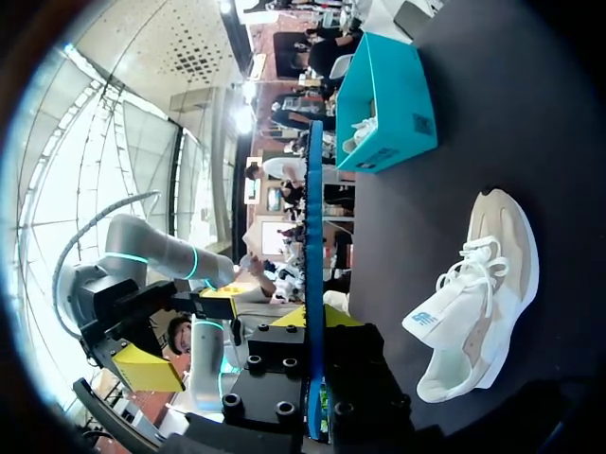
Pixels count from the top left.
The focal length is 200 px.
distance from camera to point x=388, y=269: 56.2 cm
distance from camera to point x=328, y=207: 295.4 cm
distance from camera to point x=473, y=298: 14.2 cm
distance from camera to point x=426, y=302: 17.8 cm
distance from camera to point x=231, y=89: 461.4 cm
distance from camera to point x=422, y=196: 39.5 cm
